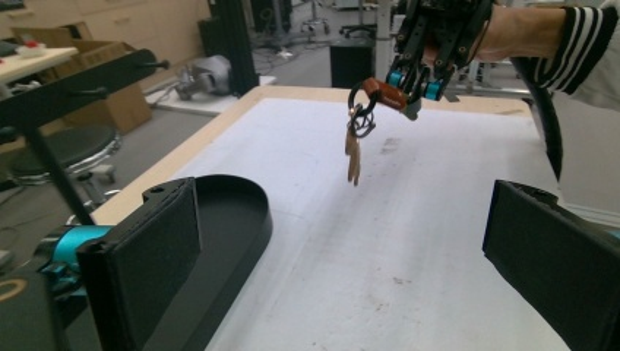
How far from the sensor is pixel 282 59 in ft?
10.554

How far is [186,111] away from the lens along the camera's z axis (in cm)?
233.7

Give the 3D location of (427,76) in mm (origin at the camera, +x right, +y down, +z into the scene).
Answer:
(108, -91, 292)

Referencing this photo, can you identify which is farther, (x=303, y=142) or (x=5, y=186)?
(x=5, y=186)

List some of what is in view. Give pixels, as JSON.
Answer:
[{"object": "keychain", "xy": [356, 144]}]

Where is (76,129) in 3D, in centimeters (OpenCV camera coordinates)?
(-84.1, -16.6, 113.3)

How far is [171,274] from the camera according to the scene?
75mm

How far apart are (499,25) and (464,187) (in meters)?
0.185

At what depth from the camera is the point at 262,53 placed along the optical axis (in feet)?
11.249

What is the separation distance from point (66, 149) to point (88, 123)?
136.4cm

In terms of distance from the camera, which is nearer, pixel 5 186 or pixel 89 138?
pixel 89 138

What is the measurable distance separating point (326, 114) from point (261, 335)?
0.420 m

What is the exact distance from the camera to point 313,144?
515mm

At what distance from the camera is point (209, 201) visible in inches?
16.42

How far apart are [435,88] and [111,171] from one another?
181.4 centimetres

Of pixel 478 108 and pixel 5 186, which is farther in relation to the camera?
pixel 5 186

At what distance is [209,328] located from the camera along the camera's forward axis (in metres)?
0.264

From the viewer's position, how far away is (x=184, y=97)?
8.033ft
